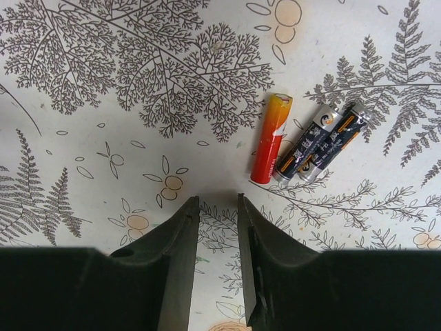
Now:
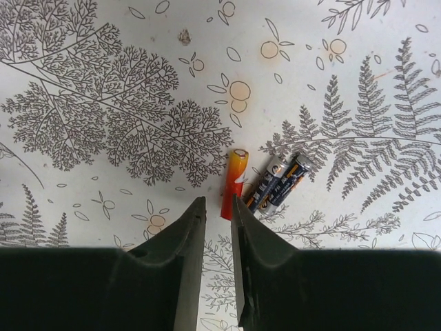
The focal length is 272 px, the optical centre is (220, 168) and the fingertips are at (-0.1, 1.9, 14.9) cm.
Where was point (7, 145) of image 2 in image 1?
out of view
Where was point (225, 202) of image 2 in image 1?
[257, 163]
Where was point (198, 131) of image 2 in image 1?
[231, 67]
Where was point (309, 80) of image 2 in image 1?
[381, 0]
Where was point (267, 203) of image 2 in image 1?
[309, 165]
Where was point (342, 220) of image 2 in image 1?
[396, 194]
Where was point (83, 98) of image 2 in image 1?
[89, 16]
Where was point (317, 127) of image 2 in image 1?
[382, 68]
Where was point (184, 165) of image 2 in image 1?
[210, 112]
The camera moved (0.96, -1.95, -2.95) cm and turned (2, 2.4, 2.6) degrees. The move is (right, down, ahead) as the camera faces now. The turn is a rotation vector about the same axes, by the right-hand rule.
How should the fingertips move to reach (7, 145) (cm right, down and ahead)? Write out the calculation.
Match in image 1: out of view, so can't triangulate
Depth by eye ≈ 14.9 cm
Right of the camera ≈ -11.9 cm
Down from the camera ≈ -1.3 cm
Offset = (right, down, depth) - fingertips = (-11.9, -1.3, 14.9) - (-0.1, 1.9, 14.9) = (-11.8, -3.2, 0.0) cm
If I closed now, would that point be between the fingertips? no
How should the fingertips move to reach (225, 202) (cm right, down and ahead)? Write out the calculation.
Match in image 1: (257, 163)
Lens distortion: small
Corrected for the turn = (257, 163) rotated by (-2, -2.4, -2.6) degrees = (245, 171)
Shift in y = 171 - 202 = -31 px
Pixels from centre = 171 - 168 = 3 px
Depth = (focal length × move down - pixels from centre × move ahead) / shift = (272 × (-1.95) - 3 × (-2.95)) / (-31) = (-530.4 - (-8.85)) / (-31) = -521.55 / (-31) = 16.8 cm
Right of the camera = (x - centre x) × depth / focal length = (225 - 220) × 16.8 / 272 = 0.3 cm
Down from the camera = (y - centre y) × depth / focal length = (202 - 168) × 16.8 / 272 = 2.1 cm
Offset = (right, down, depth) - fingertips = (0.3, 2.1, 16.8) - (-0.1, 1.9, 14.9) = (0.4, 0.2, 1.9) cm
If I closed now, would that point be between the fingertips? maybe
